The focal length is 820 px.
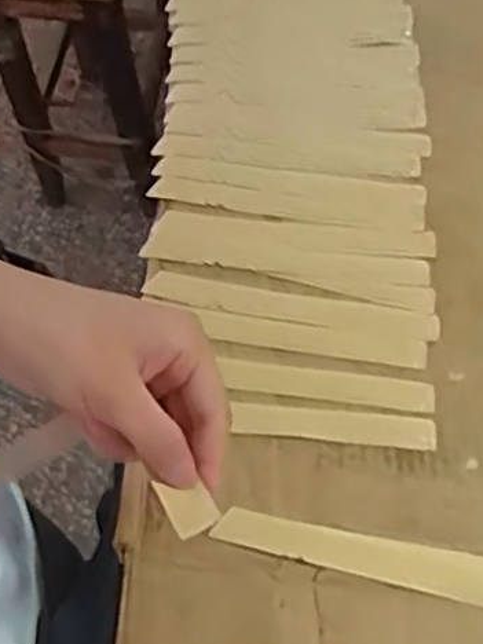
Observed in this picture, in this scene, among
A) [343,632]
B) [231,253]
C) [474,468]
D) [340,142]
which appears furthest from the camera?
[340,142]

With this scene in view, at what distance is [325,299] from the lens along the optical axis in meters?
0.512

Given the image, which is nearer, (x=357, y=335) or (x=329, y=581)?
(x=329, y=581)

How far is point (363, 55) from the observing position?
0.618m

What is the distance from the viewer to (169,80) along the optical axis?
603mm

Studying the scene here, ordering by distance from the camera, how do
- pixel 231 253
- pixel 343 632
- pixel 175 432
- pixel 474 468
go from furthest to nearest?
pixel 231 253
pixel 474 468
pixel 343 632
pixel 175 432

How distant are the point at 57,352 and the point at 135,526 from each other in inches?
5.94

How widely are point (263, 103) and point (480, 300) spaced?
206 mm

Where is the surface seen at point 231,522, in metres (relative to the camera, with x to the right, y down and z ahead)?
(-0.005, 0.108, 0.439)

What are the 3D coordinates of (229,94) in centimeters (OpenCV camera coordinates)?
(-1.0, -16.1, 59.3)

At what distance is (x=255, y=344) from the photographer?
1.628ft

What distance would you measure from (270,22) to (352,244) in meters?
0.207

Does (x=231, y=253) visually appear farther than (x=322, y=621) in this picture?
Yes

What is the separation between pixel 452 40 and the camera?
61.5 centimetres

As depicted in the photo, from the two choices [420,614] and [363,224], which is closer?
[420,614]

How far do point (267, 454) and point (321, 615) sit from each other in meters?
0.091

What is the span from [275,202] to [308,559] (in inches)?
9.17

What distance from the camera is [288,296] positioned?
51.1cm

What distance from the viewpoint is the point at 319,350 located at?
496 millimetres

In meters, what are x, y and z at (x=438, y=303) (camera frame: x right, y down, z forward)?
(0.119, -0.011, 0.516)

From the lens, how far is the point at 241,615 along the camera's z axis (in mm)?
421

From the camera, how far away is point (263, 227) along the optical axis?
1.763 ft
